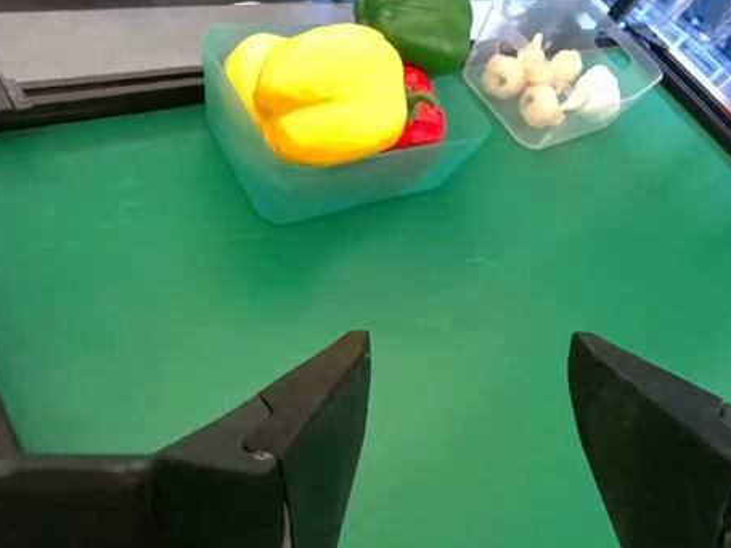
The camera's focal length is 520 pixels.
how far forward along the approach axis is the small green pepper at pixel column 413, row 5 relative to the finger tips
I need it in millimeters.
301mm.

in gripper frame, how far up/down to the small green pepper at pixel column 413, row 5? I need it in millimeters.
102mm up.

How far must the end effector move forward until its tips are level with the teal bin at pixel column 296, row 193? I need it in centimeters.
22.6cm.

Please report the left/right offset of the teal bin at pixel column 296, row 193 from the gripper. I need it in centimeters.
8.0cm to the left.

